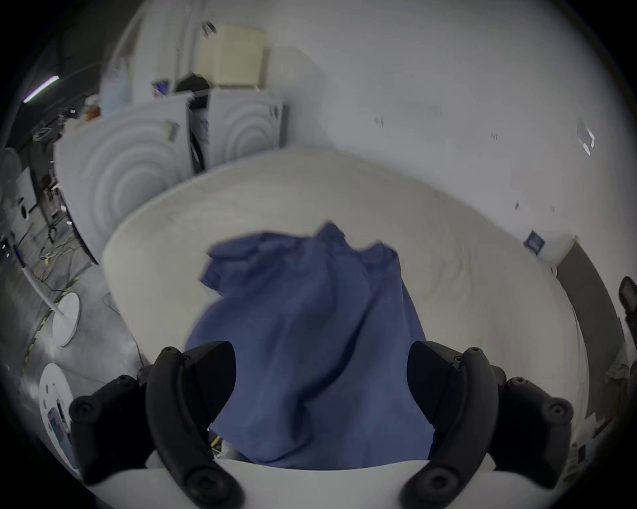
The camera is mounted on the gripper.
Query: what is distance of pixel (x=265, y=233) to the camera
Result: 0.365m
Query: If I'm looking through this camera, how far away is pixel (x=174, y=295)?
Result: 0.254m
Query: Pixel (x=276, y=146) — depth?
Result: 1.110m
Query: Checking: how far is pixel (x=366, y=228) from my camera right now?
Result: 0.453m
Query: Need the farther of pixel (x=403, y=360) and pixel (x=282, y=188) from the camera.
Result: Pixel (x=282, y=188)
Query: depth from camera for pixel (x=192, y=311)
Result: 0.245m
Query: If you measured straight from pixel (x=192, y=311) to pixel (x=366, y=228) with a ruler, what would you get?
Result: 0.407m
